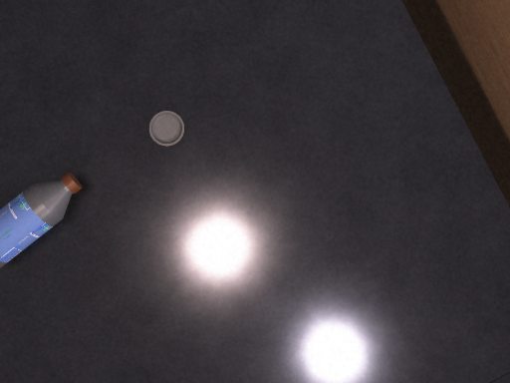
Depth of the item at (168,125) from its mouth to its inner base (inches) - 0.3 inches
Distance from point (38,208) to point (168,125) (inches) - 8.7 inches
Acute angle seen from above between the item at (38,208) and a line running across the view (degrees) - 38 degrees
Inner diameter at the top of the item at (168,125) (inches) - 1.8 inches
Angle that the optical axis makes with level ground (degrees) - 89 degrees
